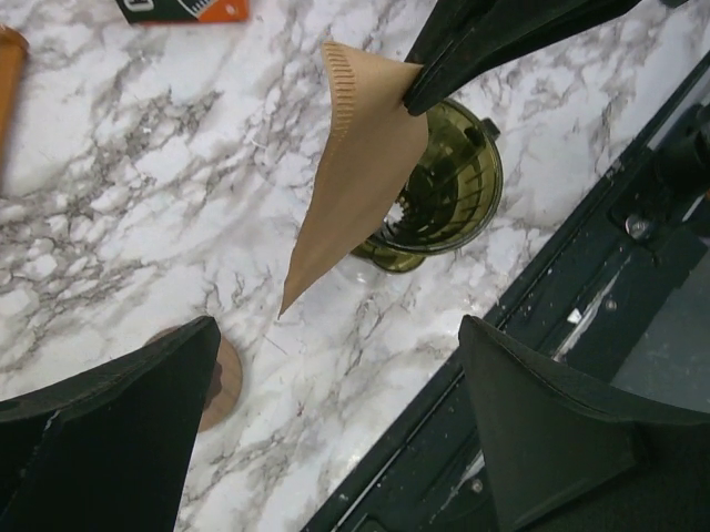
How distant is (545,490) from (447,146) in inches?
9.57

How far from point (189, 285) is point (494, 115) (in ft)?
1.279

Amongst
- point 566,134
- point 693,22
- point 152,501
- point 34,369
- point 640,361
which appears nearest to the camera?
point 152,501

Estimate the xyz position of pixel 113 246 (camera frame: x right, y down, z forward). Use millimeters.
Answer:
(-248, -25, 438)

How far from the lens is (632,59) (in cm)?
54.0

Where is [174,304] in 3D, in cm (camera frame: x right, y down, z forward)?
(-18.4, 3.3, 43.2)

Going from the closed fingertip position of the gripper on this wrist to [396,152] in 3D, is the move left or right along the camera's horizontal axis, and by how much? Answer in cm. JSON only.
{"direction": "right", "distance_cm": 2.2}

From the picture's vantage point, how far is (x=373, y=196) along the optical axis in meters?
0.184

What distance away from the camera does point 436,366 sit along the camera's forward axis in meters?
0.445

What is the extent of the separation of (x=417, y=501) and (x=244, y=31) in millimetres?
540

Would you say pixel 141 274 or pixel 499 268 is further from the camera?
pixel 499 268

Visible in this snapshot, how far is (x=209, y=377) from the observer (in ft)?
0.469

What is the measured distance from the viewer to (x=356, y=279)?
1.490 feet

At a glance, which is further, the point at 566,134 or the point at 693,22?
the point at 693,22

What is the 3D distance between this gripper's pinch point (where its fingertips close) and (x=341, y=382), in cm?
29.8

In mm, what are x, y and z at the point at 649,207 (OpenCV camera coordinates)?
(335, -73, 495)

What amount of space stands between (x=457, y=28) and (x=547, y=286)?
402 millimetres

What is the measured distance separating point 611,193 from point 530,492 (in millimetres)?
503

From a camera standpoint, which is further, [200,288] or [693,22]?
[693,22]

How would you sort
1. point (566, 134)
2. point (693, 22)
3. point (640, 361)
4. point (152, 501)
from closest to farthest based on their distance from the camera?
point (152, 501) → point (640, 361) → point (566, 134) → point (693, 22)

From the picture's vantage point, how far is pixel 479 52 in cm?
12.2

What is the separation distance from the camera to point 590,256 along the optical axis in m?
0.483

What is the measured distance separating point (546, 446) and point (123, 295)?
1.441ft

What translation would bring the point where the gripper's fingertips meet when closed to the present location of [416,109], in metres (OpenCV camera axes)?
(0.027, -0.076, 0.002)

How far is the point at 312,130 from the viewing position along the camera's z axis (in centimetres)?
48.2

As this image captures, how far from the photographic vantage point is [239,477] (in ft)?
1.338

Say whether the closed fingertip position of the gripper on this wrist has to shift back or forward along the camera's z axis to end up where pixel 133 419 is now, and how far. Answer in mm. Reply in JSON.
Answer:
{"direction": "back", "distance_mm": 56}
